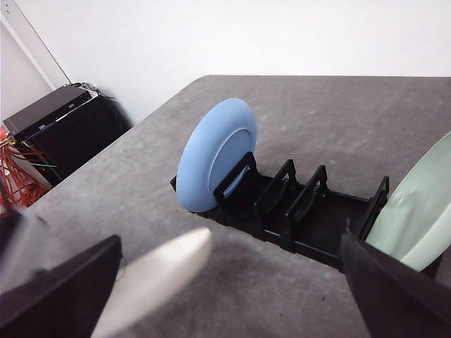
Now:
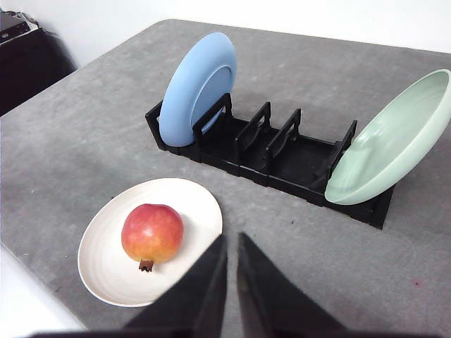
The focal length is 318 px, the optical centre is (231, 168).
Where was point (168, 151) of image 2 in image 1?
[196, 214]
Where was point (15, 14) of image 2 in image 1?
[80, 85]
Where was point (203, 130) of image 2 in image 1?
[225, 193]
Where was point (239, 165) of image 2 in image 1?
[263, 230]
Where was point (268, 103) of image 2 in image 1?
[290, 160]
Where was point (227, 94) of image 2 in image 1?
[250, 153]
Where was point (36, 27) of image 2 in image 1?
[97, 94]
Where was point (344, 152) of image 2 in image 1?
[380, 210]
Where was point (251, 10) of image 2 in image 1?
[280, 59]
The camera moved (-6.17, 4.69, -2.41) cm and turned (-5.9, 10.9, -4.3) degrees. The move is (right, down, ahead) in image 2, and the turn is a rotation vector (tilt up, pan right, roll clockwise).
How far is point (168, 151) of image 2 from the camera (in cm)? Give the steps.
Same point in image 1: (196, 214)
Lens distortion: small
Corrected for the turn = (196, 214) rotated by (5.9, -10.9, 4.3) degrees = (131, 177)
Shift in x = 131 - 168 = -37 px
Pixels from centre = 131 - 231 = -100 px
Depth = (focal length * move right - pixels from centre * move ahead) / shift = (318 * (-6.17) - (-100) * (-2.41)) / (-37) = (-1962.06 - 241) / (-37) = -2203.06 / (-37) = 59.5 cm
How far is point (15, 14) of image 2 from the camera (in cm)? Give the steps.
Same point in image 1: (80, 85)
Lens distortion: small
Corrected for the turn = (80, 85) rotated by (5.9, -10.9, 4.3) degrees = (-1, 21)
Shift in x = -1 - 15 = -16 px
Pixels from centre = -1 - 231 = -232 px
Depth = (focal length * move right - pixels from centre * move ahead) / shift = (318 * (-6.17) - (-232) * (-2.41)) / (-16) = (-1962.06 - 559.12) / (-16) = -2521.18 / (-16) = 157.6 cm
